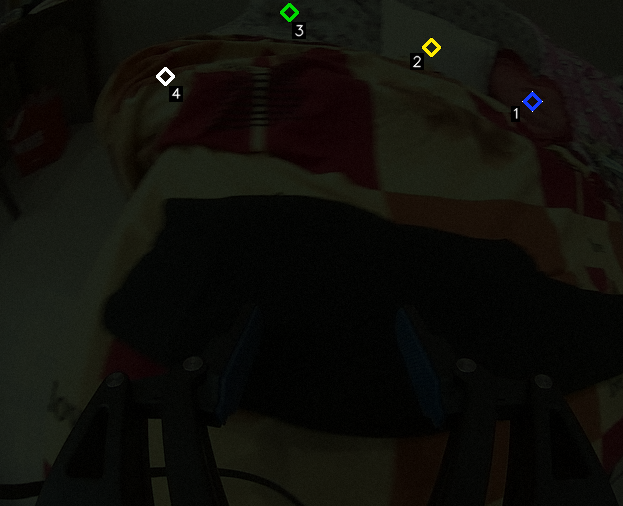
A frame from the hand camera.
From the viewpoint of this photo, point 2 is 58 cm away.
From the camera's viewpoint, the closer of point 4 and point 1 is point 4.
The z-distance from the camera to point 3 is 63 cm.
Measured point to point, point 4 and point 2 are 70 cm apart.
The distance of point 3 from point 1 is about 85 cm.
